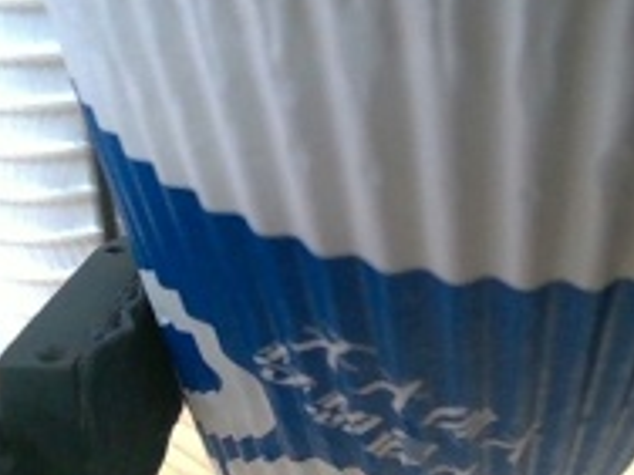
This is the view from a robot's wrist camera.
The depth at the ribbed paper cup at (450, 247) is five centimetres.
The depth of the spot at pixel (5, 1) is twenty centimetres.
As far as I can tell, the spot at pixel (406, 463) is seven centimetres from the camera.
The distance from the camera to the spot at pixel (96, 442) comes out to seven centimetres.
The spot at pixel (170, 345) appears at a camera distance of eight centimetres.
